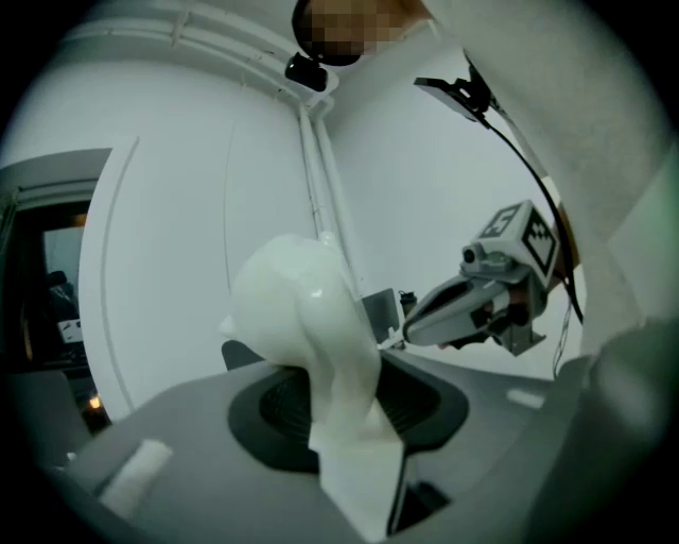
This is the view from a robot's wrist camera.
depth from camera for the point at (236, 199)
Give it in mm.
583
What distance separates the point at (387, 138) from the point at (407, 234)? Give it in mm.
660
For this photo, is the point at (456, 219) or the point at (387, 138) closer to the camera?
point at (456, 219)
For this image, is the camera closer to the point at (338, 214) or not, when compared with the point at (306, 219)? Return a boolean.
false
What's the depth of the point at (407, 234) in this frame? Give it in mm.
901
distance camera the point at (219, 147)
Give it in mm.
521
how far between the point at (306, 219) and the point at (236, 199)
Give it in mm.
392
